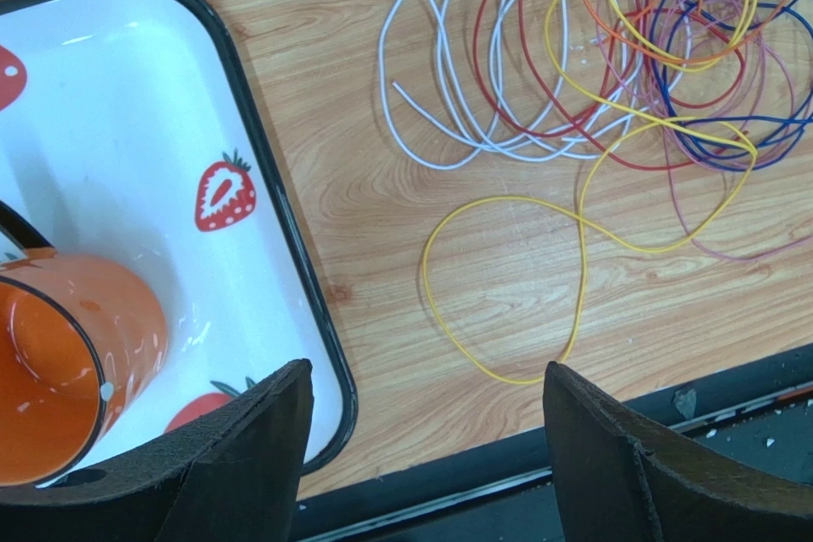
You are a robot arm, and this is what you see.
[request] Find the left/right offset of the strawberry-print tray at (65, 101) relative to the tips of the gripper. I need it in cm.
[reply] Left: 18.1 centimetres.
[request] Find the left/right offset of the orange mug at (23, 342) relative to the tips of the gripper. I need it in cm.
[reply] Left: 21.0 centimetres.
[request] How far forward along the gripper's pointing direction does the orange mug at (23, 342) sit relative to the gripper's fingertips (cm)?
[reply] 8.3 centimetres.
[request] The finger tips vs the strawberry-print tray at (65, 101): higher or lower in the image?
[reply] Lower.
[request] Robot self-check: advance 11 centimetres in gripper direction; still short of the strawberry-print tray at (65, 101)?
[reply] Yes.
